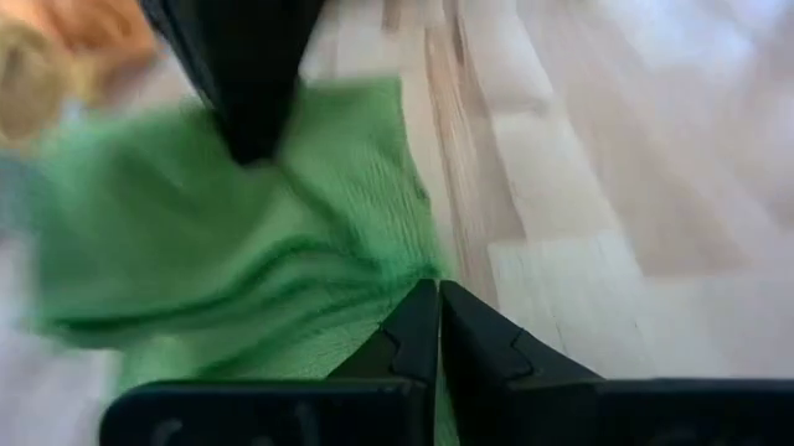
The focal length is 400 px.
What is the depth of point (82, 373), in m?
0.137
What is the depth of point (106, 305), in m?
0.100
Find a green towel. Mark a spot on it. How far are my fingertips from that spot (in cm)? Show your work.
Where the fingertips would meet: at (437, 296), depth: about 11.0 cm
Green towel: at (227, 270), depth: about 10.8 cm
Ahead = object depth - fingertip depth = 10.8 - 11.0 = -0.2 cm
Right of the fingertips: about -5.7 cm
Down from the fingertips: about -0.7 cm
Distance = sqrt(ahead^2 + right^2 + down^2) = sqrt((-0.2)^2 + (-5.7)^2 + (-0.7)^2) = 5.7 cm
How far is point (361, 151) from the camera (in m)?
0.121
